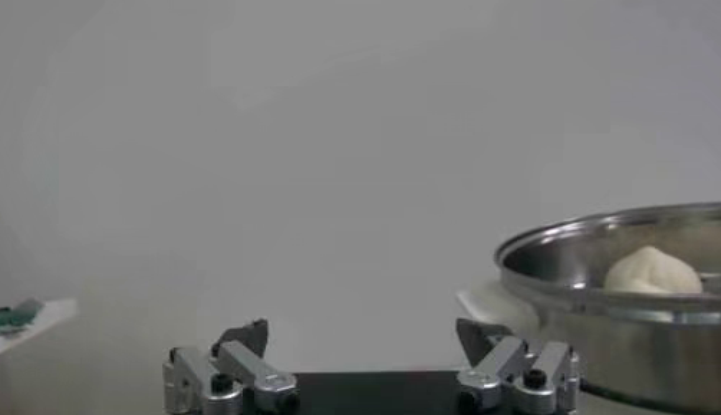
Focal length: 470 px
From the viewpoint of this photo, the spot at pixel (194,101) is 678mm away.
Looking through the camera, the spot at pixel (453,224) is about 683mm away.
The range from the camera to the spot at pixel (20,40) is 678mm.
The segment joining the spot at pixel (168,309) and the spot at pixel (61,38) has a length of 434mm.
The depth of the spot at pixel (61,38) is 675mm.
